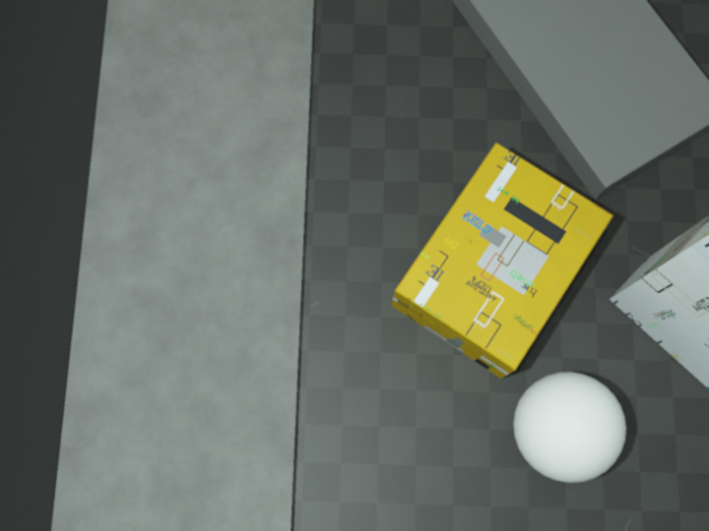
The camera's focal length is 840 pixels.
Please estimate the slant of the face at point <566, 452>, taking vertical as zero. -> 55°
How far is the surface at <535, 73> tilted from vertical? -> 90°
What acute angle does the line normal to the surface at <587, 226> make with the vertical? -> 0°
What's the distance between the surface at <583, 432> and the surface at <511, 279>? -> 8.5 centimetres
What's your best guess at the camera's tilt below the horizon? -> 76°
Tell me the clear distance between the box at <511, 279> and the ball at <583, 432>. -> 1.2 centimetres
